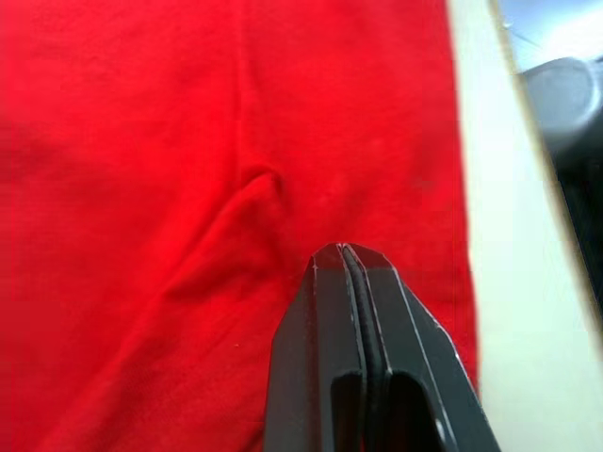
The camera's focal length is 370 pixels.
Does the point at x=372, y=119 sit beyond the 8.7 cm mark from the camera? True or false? True
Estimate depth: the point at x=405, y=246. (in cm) 10.3 cm
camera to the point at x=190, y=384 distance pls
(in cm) 8.1 cm
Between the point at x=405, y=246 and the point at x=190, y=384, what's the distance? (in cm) 6.4 cm
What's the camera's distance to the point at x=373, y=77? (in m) 0.128 m
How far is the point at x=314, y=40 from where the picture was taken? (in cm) 13.1 cm
